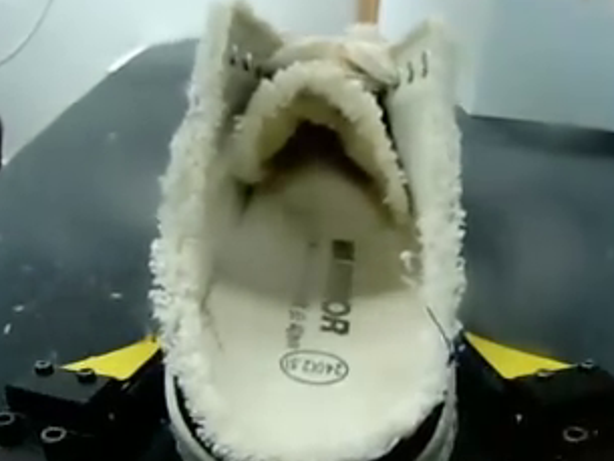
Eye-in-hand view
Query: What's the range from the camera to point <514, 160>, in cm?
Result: 29.6
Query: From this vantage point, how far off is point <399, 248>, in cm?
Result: 14.4
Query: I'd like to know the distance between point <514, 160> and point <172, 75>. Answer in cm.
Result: 37.0
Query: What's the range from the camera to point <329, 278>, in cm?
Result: 13.6
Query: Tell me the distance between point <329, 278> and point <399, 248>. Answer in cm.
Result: 2.7
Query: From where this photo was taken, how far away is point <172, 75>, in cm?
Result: 44.7
